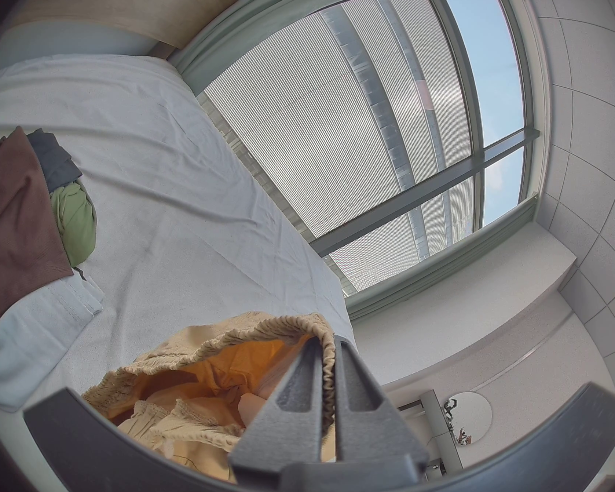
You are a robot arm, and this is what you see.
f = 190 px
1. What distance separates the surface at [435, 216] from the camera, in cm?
About 146.0 cm.
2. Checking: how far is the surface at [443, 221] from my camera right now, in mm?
The camera is 1505 mm from the surface at [443, 221].
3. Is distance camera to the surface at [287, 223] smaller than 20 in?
No.
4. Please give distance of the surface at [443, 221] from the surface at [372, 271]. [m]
Straight line: 0.838 m.
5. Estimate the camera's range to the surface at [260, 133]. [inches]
Its depth is about 40.2 in.
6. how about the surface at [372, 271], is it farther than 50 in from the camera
Yes.
